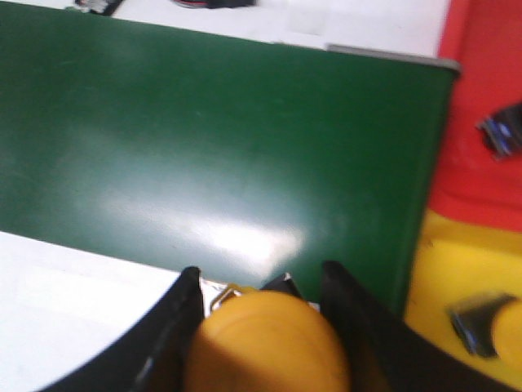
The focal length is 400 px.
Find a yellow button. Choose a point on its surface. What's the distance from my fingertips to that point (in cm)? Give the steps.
Where the fingertips would meet: at (268, 296), depth ~ 11.7 cm
Yellow button: at (265, 342), depth ~ 8.5 cm
Forward = object depth - fingertip depth = 8.5 - 11.7 = -3.2 cm
Right of the fingertips ~ -0.2 cm
Down from the fingertips ~ 0.1 cm
Distance = sqrt(forward**2 + right**2 + down**2) = sqrt((-3.2)**2 + (-0.2)**2 + 0.1**2) = 3.2 cm
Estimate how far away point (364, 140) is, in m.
0.23
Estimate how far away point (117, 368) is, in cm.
6.8
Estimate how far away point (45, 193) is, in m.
0.25
